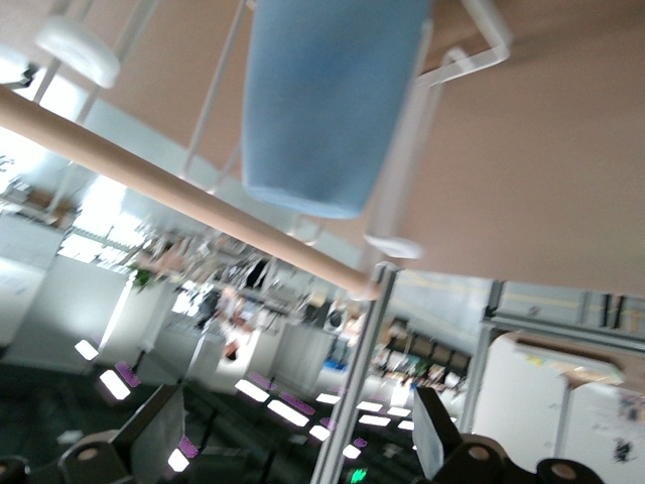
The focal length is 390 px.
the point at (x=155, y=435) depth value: 0.126 meters
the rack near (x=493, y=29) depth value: 0.233 meters
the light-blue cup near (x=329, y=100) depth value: 0.156 meters
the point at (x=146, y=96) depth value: 0.466 meters
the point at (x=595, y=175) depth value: 0.344 meters
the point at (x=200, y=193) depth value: 0.182 meters
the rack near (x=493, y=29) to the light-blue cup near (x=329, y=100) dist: 0.145 meters
